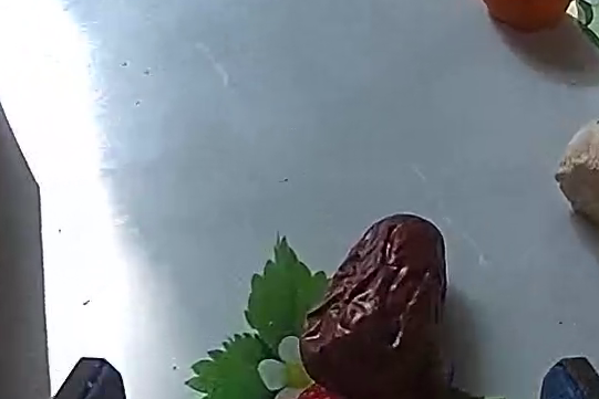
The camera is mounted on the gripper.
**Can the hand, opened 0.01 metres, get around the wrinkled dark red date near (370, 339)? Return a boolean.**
False

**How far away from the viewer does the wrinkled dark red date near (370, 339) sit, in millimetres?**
134 millimetres

